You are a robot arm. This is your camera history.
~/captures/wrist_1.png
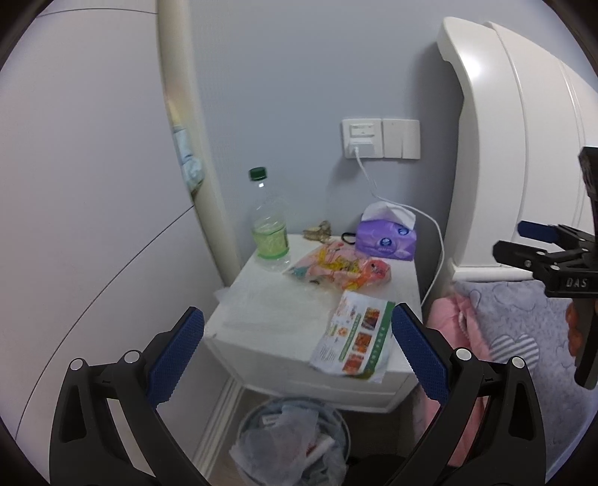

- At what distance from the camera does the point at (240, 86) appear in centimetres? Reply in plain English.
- The point at (240, 86) sits about 42.9 centimetres away.
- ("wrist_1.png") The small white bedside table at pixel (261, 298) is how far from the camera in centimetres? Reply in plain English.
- 42.9 centimetres from the camera.
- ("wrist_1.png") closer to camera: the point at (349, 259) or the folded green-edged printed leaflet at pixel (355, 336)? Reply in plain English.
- The folded green-edged printed leaflet at pixel (355, 336) is closer to the camera.
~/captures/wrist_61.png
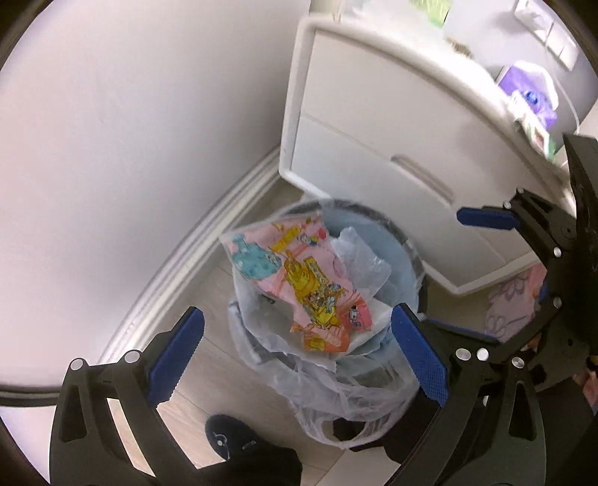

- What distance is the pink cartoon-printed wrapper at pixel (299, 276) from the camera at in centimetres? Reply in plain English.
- Approximately 26.1 centimetres.
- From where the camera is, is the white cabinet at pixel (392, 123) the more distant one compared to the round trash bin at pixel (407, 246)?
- no
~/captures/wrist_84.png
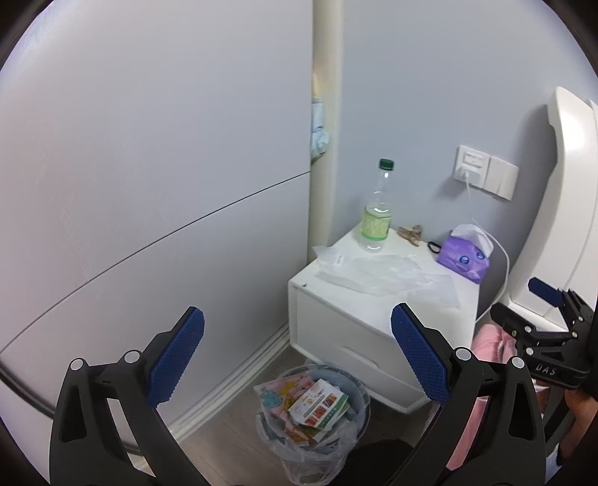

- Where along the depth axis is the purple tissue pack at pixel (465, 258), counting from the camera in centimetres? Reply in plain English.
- Depth: 43.2 centimetres.
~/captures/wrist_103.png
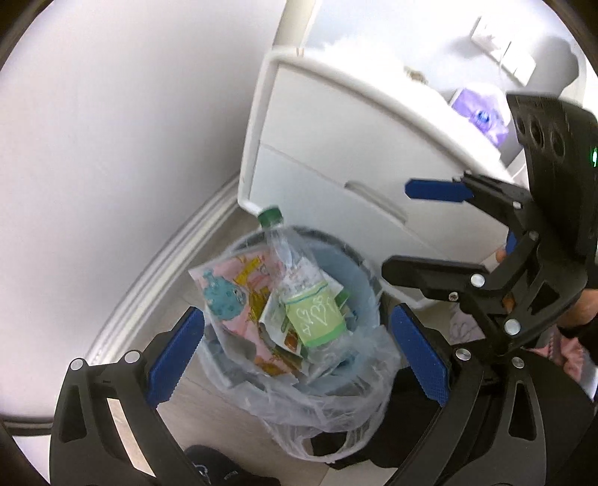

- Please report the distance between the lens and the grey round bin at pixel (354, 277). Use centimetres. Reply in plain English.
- Looks like 33.8 centimetres.
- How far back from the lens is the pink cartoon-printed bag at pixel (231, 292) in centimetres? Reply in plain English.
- I'd say 24.2 centimetres.
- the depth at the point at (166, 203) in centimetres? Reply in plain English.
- Roughly 38.3 centimetres from the viewpoint.
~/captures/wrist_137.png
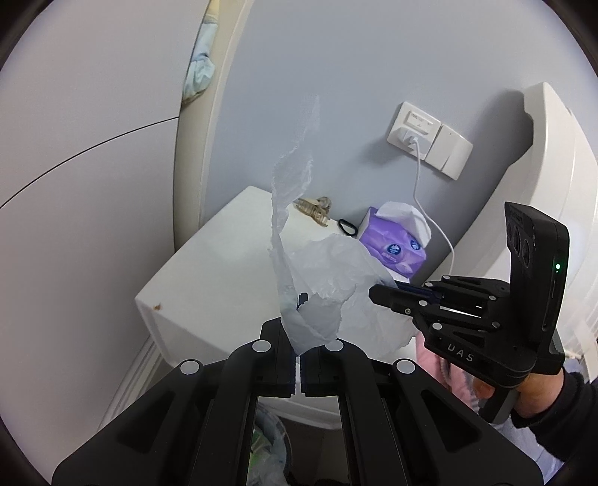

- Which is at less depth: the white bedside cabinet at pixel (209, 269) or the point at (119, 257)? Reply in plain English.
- Closer: the white bedside cabinet at pixel (209, 269)
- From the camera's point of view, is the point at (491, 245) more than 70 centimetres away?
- no
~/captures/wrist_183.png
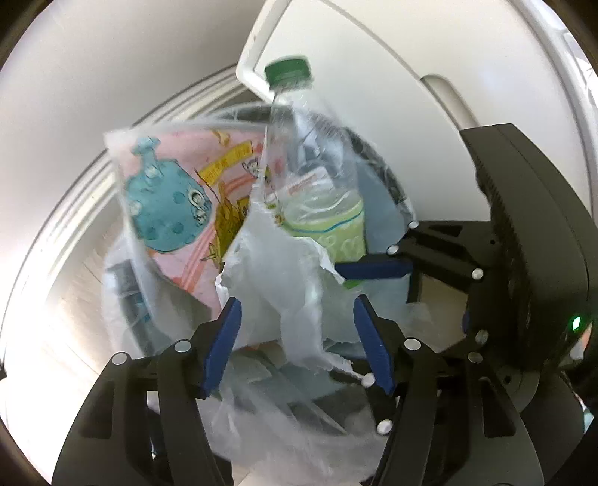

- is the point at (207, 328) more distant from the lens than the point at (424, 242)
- no
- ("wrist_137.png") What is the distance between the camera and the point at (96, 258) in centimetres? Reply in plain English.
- The camera is 27.0 centimetres from the point at (96, 258).
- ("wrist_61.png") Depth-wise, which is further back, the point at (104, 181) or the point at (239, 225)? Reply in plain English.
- Probably the point at (239, 225).
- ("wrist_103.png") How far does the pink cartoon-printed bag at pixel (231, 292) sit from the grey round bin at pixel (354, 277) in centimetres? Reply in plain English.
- I get 18.6 centimetres.
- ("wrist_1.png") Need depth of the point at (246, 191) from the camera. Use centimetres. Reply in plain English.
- The depth is 58.4 centimetres.
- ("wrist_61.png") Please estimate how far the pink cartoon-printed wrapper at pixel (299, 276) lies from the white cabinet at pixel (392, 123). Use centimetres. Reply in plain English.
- Around 19.8 centimetres, point to point.
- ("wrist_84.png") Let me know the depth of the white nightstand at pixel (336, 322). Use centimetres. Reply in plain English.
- 42.4 centimetres, roughly.
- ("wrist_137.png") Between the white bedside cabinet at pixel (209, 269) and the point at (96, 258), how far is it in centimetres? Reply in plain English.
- 20.9 centimetres
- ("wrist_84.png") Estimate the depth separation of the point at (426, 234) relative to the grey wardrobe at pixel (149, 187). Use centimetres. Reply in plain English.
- My estimate is 27.9 centimetres.
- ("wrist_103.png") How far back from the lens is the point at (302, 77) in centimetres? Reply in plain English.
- 19.6 centimetres, roughly.
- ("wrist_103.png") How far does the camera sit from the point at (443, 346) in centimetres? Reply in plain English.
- 6.7 centimetres.
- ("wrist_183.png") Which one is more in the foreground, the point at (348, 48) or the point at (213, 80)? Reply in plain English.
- That's the point at (348, 48).
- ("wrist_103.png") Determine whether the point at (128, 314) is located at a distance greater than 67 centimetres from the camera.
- no
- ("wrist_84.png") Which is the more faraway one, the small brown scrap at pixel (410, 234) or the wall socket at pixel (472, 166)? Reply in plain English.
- The small brown scrap.
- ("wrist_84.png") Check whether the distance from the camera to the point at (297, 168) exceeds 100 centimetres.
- no
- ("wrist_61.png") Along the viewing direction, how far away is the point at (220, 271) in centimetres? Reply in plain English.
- Somewhere near 52.1 centimetres.
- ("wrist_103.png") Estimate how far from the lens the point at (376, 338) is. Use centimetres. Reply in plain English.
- Estimated at 26.0 centimetres.
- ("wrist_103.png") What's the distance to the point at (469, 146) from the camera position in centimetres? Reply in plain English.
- Looks like 17.5 centimetres.
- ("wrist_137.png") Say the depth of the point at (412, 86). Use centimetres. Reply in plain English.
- About 30.2 centimetres from the camera.
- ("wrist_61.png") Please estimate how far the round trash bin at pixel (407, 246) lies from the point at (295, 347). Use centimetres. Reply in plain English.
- 20.5 centimetres or so.
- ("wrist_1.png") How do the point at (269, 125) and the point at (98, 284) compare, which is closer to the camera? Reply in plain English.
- The point at (98, 284) is closest.
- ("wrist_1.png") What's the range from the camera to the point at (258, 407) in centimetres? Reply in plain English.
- Roughly 43.0 centimetres from the viewpoint.
